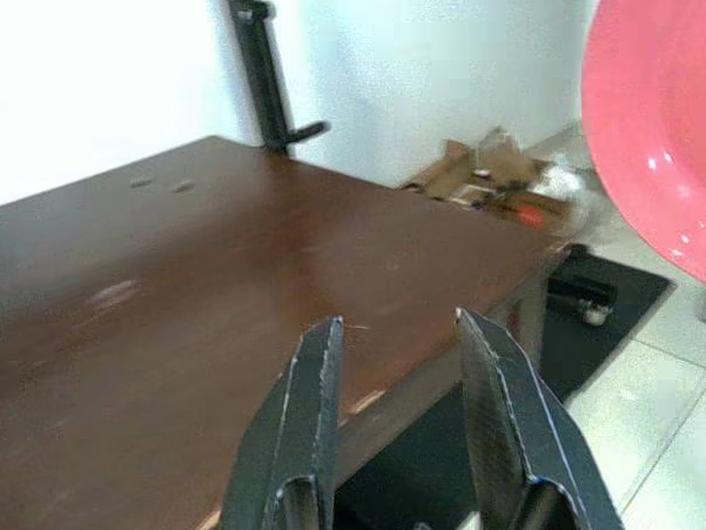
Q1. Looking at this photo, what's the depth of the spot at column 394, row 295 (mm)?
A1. 374 millimeters

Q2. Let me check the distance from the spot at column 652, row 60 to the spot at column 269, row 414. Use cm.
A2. 28.9 centimeters

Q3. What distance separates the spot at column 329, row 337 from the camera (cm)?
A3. 9.6 centimeters

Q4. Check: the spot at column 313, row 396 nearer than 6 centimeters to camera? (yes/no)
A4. No

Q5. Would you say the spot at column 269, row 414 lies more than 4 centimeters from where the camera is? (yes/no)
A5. Yes

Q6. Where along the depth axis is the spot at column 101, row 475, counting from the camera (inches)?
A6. 10.6 inches

